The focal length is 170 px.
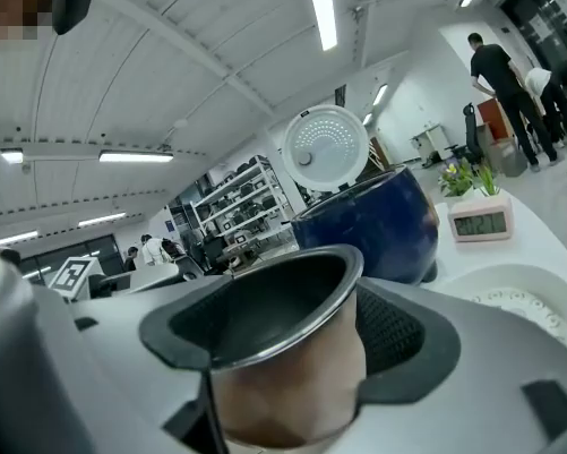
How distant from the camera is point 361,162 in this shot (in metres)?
0.44

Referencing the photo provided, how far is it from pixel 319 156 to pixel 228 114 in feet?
9.70

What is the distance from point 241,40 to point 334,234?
2346 mm

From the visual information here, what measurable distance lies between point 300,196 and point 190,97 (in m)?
2.57

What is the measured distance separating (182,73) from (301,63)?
1.79m

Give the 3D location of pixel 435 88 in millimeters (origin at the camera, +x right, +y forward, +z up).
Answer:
(2920, 1890, 2501)

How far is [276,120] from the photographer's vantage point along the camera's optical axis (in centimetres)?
304.0

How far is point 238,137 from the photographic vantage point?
10.956ft

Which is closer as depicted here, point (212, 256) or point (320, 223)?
point (320, 223)

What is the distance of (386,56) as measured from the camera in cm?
194.3

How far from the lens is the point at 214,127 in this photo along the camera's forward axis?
2769mm

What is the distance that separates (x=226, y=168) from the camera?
5424 mm

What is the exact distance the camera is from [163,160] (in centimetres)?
238.7

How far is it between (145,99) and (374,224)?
2.64 m

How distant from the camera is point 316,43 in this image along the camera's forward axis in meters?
1.56

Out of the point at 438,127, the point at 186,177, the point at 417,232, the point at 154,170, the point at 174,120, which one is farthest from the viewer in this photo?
the point at 186,177

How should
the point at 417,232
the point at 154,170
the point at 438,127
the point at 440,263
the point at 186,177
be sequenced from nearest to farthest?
the point at 417,232 → the point at 440,263 → the point at 438,127 → the point at 154,170 → the point at 186,177

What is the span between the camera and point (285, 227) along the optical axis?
2.70 meters

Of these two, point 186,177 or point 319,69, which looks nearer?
point 319,69

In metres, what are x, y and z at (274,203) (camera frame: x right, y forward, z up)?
(-0.170, 3.123, 0.434)

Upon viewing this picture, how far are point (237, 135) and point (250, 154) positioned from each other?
189.4 cm

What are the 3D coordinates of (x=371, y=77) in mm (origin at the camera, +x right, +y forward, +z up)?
(2105, 2803, 3464)

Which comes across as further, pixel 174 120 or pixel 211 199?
pixel 211 199
